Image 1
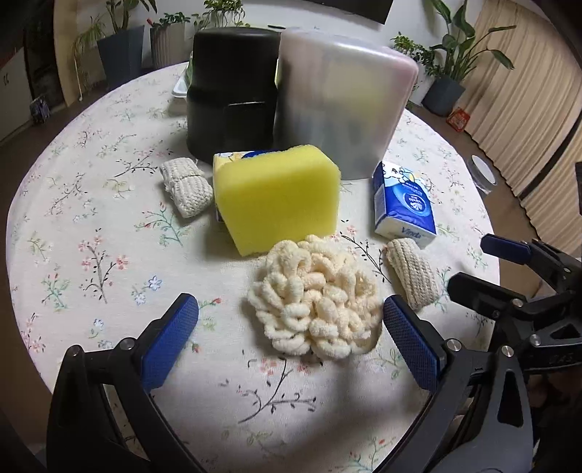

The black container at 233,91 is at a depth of 138 mm.
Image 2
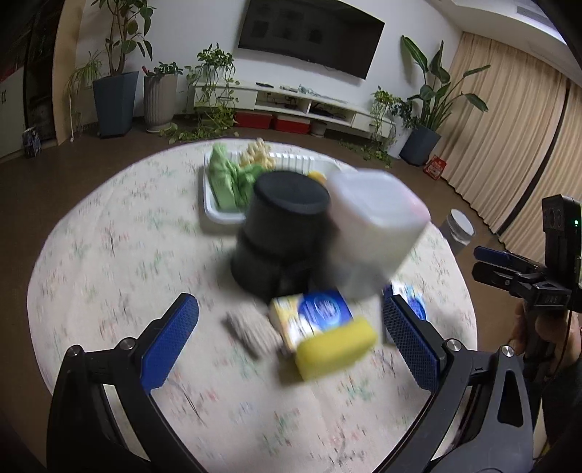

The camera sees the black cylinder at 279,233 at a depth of 179 mm.
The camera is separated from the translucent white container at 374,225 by 172 mm.
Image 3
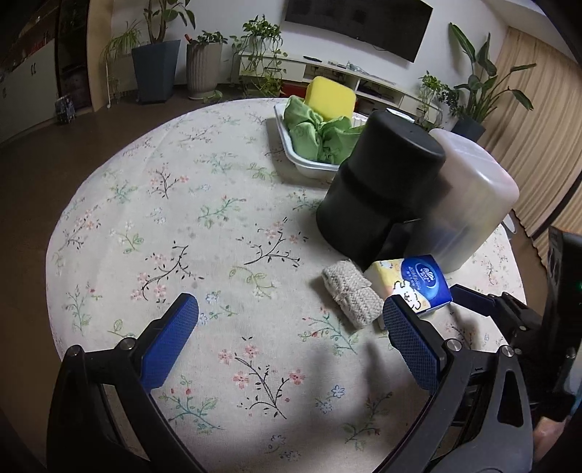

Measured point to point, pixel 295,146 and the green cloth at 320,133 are 34 mm apart.
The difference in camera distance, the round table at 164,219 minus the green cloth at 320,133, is -66 mm.
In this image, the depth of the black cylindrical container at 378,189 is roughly 152 mm.
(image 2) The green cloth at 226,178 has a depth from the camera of 281 mm.
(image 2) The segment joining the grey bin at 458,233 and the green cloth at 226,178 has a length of 1175 mm.
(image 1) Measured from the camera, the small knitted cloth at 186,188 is 140 mm away.
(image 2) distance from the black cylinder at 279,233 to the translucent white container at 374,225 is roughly 77 mm
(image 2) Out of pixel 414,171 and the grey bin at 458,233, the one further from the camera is pixel 414,171.
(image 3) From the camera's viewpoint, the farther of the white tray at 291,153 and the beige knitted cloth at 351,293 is the white tray.
